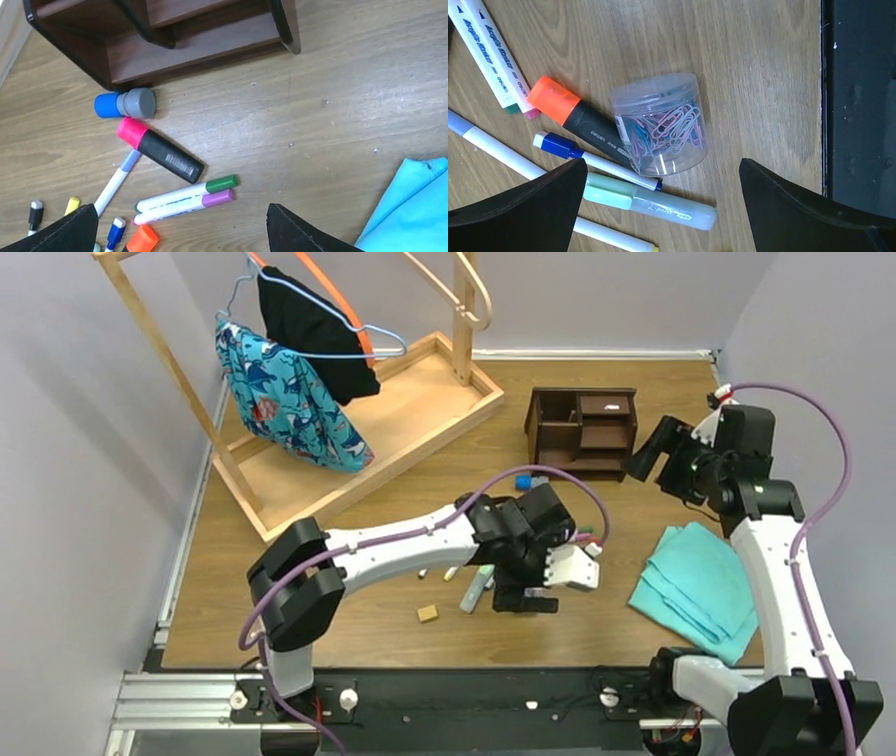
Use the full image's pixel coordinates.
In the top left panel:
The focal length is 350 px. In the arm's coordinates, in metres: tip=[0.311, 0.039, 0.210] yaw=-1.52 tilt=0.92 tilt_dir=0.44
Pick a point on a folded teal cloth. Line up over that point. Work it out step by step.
Folded teal cloth: at (430, 209)
Where the gripper would land: (281, 178)
Error right in the image ≈ 0.116 m
Error up in the image ≈ -0.019 m
Image right, in the arm's axes = (cos(yaw), sin(yaw)) = (cos(-1.52), sin(-1.52)) = (0.051, -0.999)
Image up, in the arm's axes = (-sin(yaw), cos(yaw)) = (0.999, 0.051)
Move = error right × image right + error up × image up = 0.116 × (0.051, -0.999) + (-0.019) × (0.999, 0.051) = (-0.013, -0.117) m
New position = tip + move = (0.311, 0.039) + (-0.013, -0.117) = (0.298, -0.078) m
Distance to move = √((-0.013)² + (-0.117)²) = 0.118 m
Lined up before the move (within 0.02 m)? 0.118 ≥ 0.02, so no
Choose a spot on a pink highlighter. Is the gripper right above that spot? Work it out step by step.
Pink highlighter: at (162, 153)
Where the gripper would land: (281, 178)
Error right in the image ≈ -0.118 m
Error up in the image ≈ 0.025 m
Image right, in the arm's axes = (cos(yaw), sin(yaw)) = (cos(-1.52), sin(-1.52)) = (0.051, -0.999)
Image up, in the arm's axes = (-sin(yaw), cos(yaw)) = (0.999, 0.051)
Move = error right × image right + error up × image up = -0.118 × (0.051, -0.999) + 0.025 × (0.999, 0.051) = (0.019, 0.119) m
New position = tip + move = (0.311, 0.039) + (0.019, 0.119) = (0.330, 0.158) m
Distance to move = √(0.019² + 0.119²) = 0.121 m
Lined up (within 0.02 m)? 0.121 ≥ 0.02, so no
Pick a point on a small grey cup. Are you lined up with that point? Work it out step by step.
Small grey cup: at (139, 101)
Where the gripper would land: (281, 178)
Error right in the image ≈ -0.133 m
Error up in the image ≈ 0.078 m
Image right, in the arm's axes = (cos(yaw), sin(yaw)) = (cos(-1.52), sin(-1.52)) = (0.051, -0.999)
Image up, in the arm's axes = (-sin(yaw), cos(yaw)) = (0.999, 0.051)
Move = error right × image right + error up × image up = -0.133 × (0.051, -0.999) + 0.078 × (0.999, 0.051) = (0.071, 0.137) m
New position = tip + move = (0.311, 0.039) + (0.071, 0.137) = (0.382, 0.176) m
Distance to move = √(0.071² + 0.137²) = 0.154 m
Lined up (within 0.02 m)? 0.154 ≥ 0.02, so no
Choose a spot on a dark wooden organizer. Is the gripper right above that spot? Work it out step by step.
Dark wooden organizer: at (166, 7)
Where the gripper would land: (281, 178)
Error right in the image ≈ -0.067 m
Error up in the image ≈ 0.139 m
Image right, in the arm's axes = (cos(yaw), sin(yaw)) = (cos(-1.52), sin(-1.52)) = (0.051, -0.999)
Image up, in the arm's axes = (-sin(yaw), cos(yaw)) = (0.999, 0.051)
Move = error right × image right + error up × image up = -0.067 × (0.051, -0.999) + 0.139 × (0.999, 0.051) = (0.135, 0.074) m
New position = tip + move = (0.311, 0.039) + (0.135, 0.074) = (0.446, 0.113) m
Distance to move = √(0.135² + 0.074²) = 0.154 m
Lined up (within 0.02 m)? 0.154 ≥ 0.02, so no
